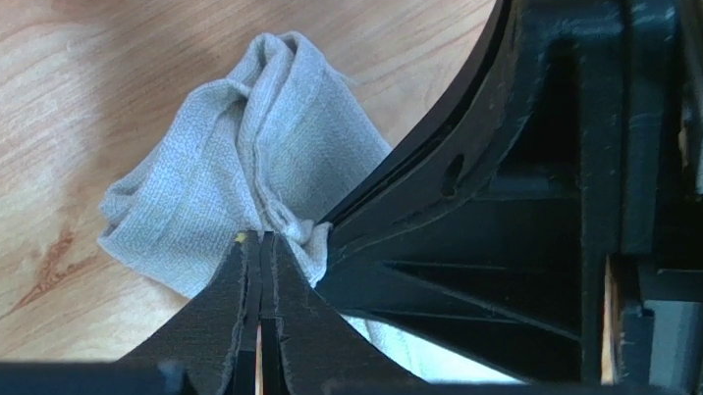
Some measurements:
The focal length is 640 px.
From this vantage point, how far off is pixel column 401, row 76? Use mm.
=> Approximately 230 millimeters.
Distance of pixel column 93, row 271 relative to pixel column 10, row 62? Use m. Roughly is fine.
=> Approximately 0.06 meters.
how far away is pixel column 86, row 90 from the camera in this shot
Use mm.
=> Approximately 166 millimeters.
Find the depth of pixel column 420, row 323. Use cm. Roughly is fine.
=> Approximately 17 centimeters.
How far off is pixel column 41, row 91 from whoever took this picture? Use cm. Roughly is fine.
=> Approximately 16 centimeters.
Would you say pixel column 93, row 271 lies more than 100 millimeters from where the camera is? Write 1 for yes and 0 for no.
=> 1
